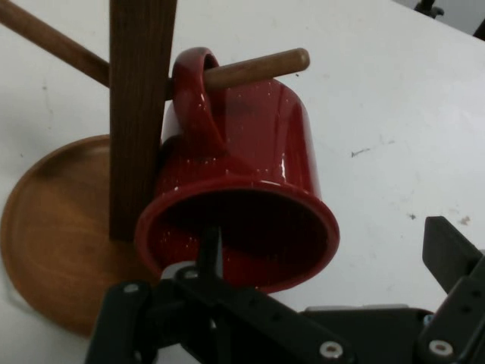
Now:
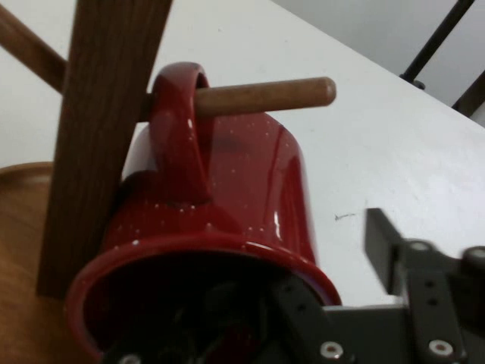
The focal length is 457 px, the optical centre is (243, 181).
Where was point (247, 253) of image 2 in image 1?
[256, 188]
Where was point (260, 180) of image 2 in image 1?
[264, 132]
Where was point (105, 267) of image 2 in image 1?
[156, 208]
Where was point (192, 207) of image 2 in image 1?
[214, 159]
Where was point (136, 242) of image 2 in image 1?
[176, 188]
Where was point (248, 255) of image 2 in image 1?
[257, 190]
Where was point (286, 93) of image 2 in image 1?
[271, 65]
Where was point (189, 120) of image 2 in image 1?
[202, 95]
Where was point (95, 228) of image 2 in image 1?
[146, 183]
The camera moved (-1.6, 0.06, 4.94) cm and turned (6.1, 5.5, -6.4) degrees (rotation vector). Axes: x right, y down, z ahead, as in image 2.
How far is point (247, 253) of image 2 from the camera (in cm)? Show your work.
In image 1: (256, 188)
Lens distortion: small
Without the rotation = (256, 188) rotated by (-6.1, -5.5, 6.4) degrees = (208, 236)
Parallax in x = 208 − 247 = -39 px
Pixels from centre = 208 − 243 = -35 px
Depth = (focal length × move right − pixels from centre × move ahead) ÷ parallax = (457 × (-1.6) − (-35) × 4.94) ÷ (-39) = (-731.2 − (-172.9)) ÷ (-39) = -558.3 ÷ (-39) = 14.3 cm
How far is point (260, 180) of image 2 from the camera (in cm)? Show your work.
In image 1: (264, 132)
Lens distortion: small
Without the rotation = (264, 132) rotated by (-6.1, -5.5, 6.4) degrees = (223, 181)
Parallax in x = 223 − 260 = -37 px
Pixels from centre = 223 − 243 = -20 px
Depth = (focal length × move right − pixels from centre × move ahead) ÷ parallax = (457 × (-1.6) − (-20) × 4.94) ÷ (-37) = (-731.2 − (-98.8)) ÷ (-37) = -632.4 ÷ (-37) = 17.1 cm
